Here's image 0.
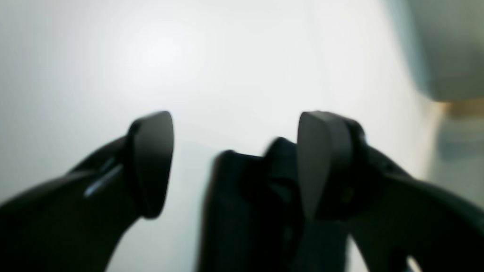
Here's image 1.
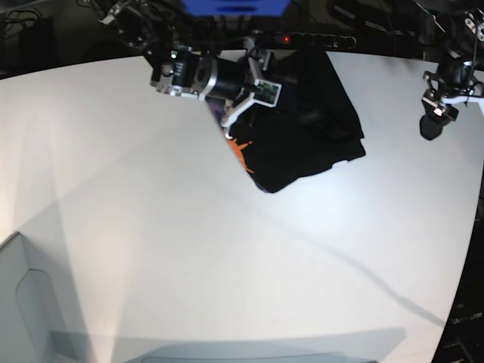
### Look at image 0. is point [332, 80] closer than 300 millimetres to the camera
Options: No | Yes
No

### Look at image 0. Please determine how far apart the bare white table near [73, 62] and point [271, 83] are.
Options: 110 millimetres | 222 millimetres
222 millimetres

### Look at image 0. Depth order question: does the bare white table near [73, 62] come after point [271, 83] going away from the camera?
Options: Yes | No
No

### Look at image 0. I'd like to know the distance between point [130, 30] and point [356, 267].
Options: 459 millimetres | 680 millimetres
459 millimetres

